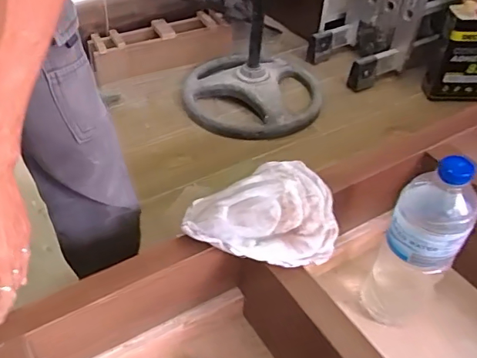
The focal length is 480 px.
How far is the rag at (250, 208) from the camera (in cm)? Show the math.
Opposite edges: (180, 226), (338, 226)
Real size ≈ 19.0 cm
Size in the image = 338 − 180 = 158 px
Distance from the camera = focal length × real size ÷ size in the image = 480 × 19.0 ÷ 158 = 57.7 cm
